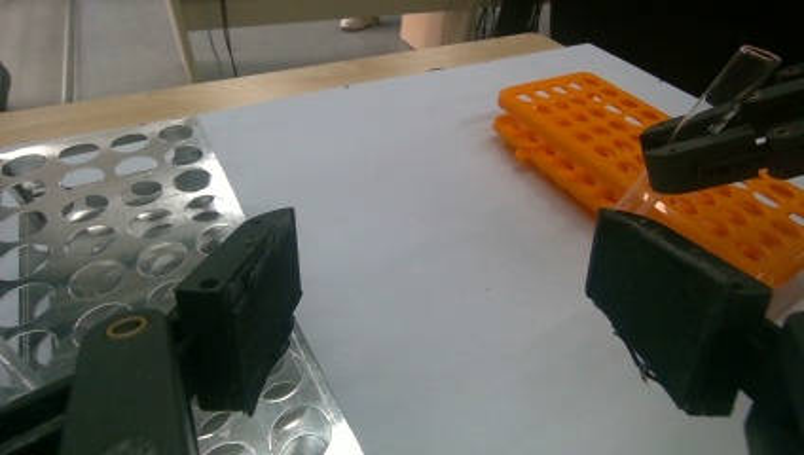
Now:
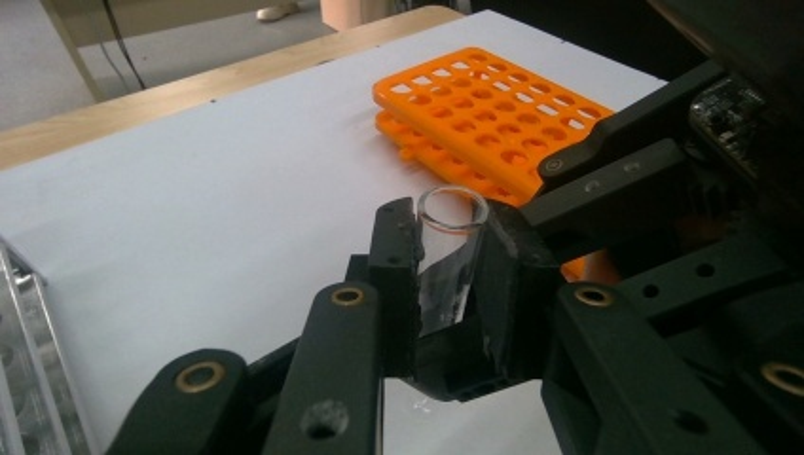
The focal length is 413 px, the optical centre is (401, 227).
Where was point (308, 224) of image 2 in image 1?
[433, 200]
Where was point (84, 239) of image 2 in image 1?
[249, 181]
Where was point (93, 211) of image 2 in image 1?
[254, 160]
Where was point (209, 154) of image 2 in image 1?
[346, 130]
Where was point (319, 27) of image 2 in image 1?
[396, 41]
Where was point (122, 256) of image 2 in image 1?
[280, 199]
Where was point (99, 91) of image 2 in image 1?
[196, 73]
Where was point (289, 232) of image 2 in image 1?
[417, 203]
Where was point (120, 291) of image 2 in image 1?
hidden
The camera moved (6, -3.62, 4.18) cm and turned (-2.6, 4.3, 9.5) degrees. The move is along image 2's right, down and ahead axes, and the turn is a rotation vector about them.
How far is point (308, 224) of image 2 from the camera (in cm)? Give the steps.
Same point in image 1: (433, 200)
Lens distortion: small
With the camera's turn undone = (433, 200) rotated by (2.6, -4.3, -9.5) degrees = (396, 179)
Shift in x = 396 − 308 = 88 px
Pixels from centre = 396 − 401 = -5 px
Depth = (focal length × move right − pixels from centre × move ahead) / shift = (413 × 6 − (-5) × 4.18) / 88 = (2478 − (-20.9)) / 88 = 2498.9 / 88 = 28.4 cm
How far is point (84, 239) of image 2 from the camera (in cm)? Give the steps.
Same point in image 1: (249, 181)
Lens distortion: small
With the camera's turn undone = (249, 181) rotated by (2.6, -4.3, -9.5) degrees = (205, 190)
Shift in x = 205 − 84 = 121 px
Pixels from centre = 205 − 401 = -196 px
Depth = (focal length × move right − pixels from centre × move ahead) / shift = (413 × 6 − (-196) × 4.18) / 121 = (2478 − (-819.28)) / 121 = 3297.28 / 121 = 27.3 cm
